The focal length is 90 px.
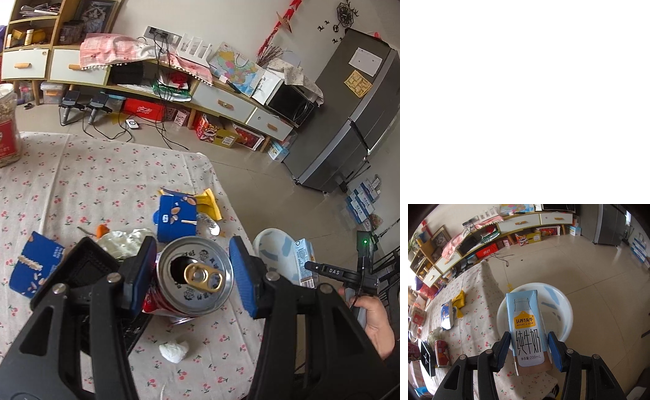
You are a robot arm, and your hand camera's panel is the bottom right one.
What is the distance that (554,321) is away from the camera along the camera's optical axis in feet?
1.113

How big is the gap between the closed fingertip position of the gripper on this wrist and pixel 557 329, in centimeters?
22.2

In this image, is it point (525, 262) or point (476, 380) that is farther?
point (525, 262)

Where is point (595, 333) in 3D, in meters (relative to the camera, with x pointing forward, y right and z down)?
(0.437, 0.387, 0.138)

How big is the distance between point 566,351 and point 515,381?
0.512 ft

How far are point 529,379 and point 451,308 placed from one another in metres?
0.347

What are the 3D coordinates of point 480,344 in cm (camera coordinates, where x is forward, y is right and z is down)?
(19.7, -12.1, 8.6)

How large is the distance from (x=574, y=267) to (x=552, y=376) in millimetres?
779

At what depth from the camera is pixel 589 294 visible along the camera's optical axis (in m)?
0.540

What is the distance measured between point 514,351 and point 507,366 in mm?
104

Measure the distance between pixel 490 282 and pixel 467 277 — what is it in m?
0.120

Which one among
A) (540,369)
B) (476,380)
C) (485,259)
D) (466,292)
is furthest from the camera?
(485,259)

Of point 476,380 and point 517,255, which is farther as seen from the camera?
point 517,255

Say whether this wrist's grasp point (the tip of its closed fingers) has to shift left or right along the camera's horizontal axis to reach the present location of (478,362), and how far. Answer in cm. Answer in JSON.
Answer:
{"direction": "left", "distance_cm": 4.2}

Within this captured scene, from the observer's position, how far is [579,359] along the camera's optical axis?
63mm

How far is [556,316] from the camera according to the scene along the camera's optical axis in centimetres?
33.7

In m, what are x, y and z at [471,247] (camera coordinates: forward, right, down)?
(0.761, -0.705, -0.759)

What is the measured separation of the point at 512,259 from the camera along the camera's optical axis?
80.9 centimetres

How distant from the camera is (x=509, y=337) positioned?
10.9cm

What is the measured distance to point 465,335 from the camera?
0.685 feet

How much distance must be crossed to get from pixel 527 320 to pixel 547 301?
7.75 inches

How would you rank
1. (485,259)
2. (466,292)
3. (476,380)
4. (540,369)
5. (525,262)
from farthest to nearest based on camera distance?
(485,259) → (525,262) → (466,292) → (476,380) → (540,369)

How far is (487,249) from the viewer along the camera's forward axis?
88.5 cm

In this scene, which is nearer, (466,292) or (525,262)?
(466,292)

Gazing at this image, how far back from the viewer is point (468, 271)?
1.091ft

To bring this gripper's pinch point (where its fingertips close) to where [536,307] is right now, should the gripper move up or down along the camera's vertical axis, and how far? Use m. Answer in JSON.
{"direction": "up", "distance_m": 0.040}

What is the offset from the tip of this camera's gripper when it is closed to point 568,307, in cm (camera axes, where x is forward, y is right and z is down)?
(7.5, 8.8, -4.3)
